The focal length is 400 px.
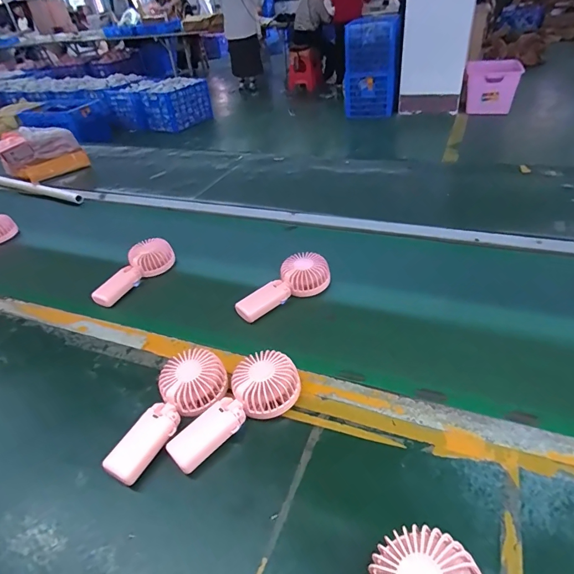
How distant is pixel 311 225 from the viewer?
892 millimetres

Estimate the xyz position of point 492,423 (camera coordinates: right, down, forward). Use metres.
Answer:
(0.247, 0.163, 0.479)

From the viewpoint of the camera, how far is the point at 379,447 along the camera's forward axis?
1.538 feet

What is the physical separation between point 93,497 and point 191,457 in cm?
12.0

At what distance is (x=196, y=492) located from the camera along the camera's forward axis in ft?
1.471

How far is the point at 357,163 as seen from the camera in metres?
1.168

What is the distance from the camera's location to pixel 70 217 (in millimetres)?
1059

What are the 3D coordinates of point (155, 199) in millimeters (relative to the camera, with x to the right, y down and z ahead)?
(-361, -242, 1100)

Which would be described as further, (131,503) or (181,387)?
(181,387)

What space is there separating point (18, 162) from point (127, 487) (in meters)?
1.161

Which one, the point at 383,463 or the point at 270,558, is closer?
the point at 270,558

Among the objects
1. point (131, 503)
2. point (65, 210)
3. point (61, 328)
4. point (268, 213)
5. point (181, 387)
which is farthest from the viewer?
point (65, 210)

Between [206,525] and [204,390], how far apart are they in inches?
6.11

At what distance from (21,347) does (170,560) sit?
0.438m

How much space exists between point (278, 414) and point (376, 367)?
6.66 inches

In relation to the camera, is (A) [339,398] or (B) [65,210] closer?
(A) [339,398]

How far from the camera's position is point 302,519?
1.361 ft

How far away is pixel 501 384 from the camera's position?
1.686ft

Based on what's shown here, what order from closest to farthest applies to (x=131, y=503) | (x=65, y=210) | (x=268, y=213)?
(x=131, y=503)
(x=268, y=213)
(x=65, y=210)

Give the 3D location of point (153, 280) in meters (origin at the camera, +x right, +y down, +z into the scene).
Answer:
(-0.267, -0.013, 0.800)

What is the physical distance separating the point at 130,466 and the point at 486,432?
1.362ft

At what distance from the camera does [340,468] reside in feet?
1.482

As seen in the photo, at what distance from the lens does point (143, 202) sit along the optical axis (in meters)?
1.091
